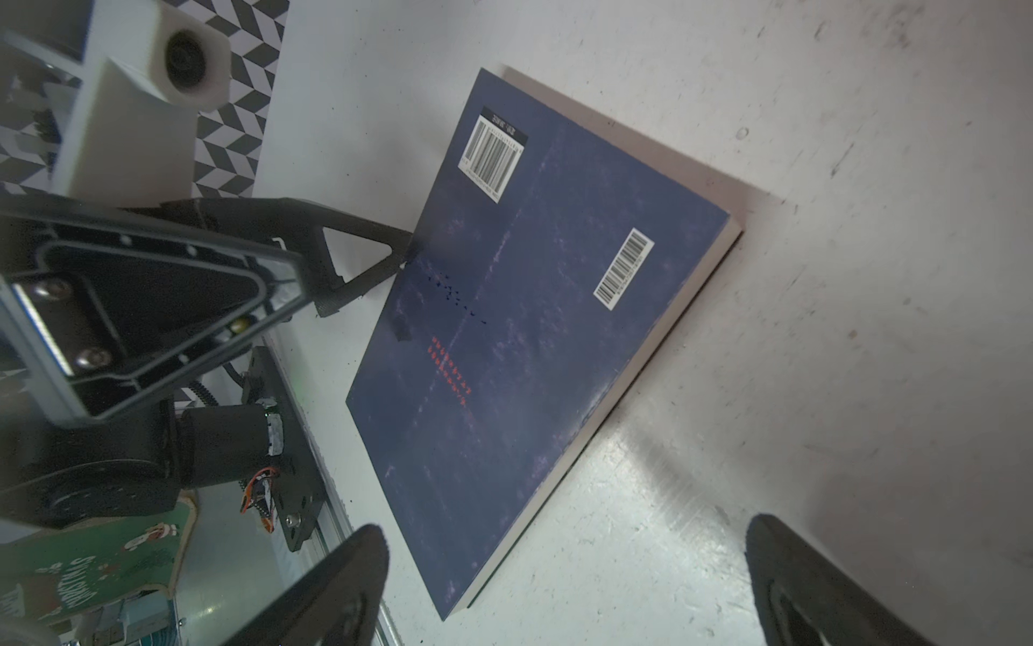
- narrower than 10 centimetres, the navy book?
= No.
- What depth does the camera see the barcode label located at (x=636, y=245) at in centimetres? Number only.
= 12.6
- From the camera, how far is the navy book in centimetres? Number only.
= 14.3
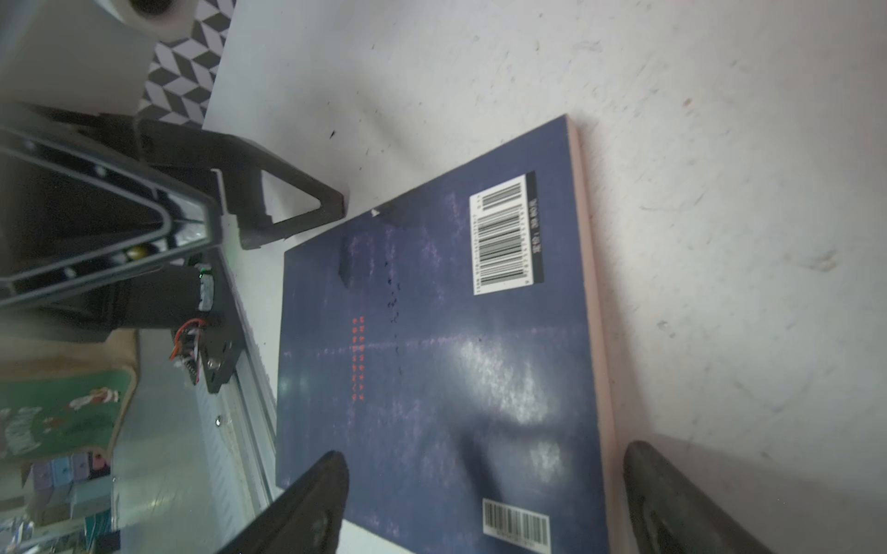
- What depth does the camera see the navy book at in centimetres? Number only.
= 12.5
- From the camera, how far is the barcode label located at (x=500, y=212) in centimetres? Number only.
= 11.7
